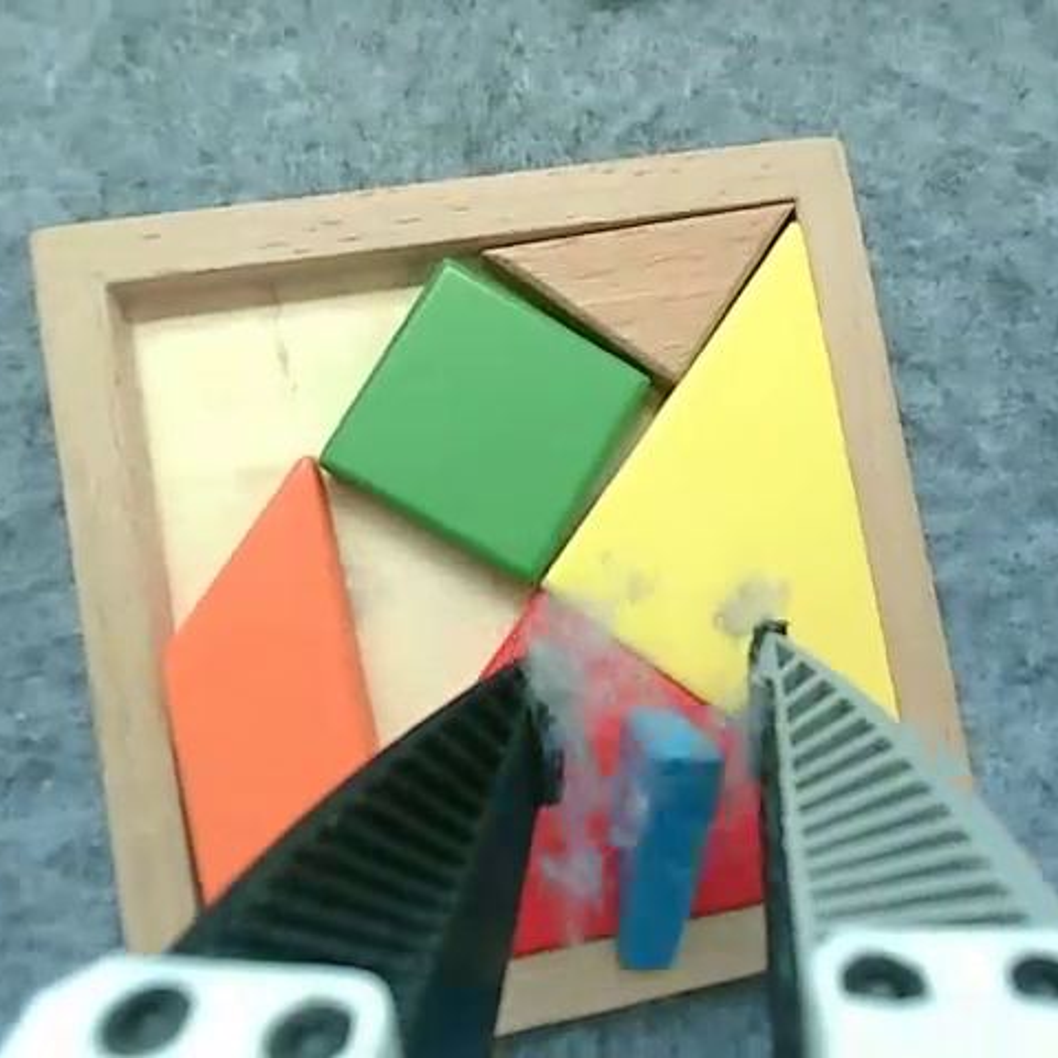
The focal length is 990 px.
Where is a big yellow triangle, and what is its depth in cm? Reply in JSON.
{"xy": [741, 505], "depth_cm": 14.6}
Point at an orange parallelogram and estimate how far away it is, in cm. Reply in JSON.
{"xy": [270, 662], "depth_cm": 13.6}
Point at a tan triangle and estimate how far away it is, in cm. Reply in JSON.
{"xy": [653, 274], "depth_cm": 14.9}
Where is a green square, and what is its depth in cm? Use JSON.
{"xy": [488, 408], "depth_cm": 14.3}
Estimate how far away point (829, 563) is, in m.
0.15
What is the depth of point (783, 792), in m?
0.10
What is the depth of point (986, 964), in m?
0.07
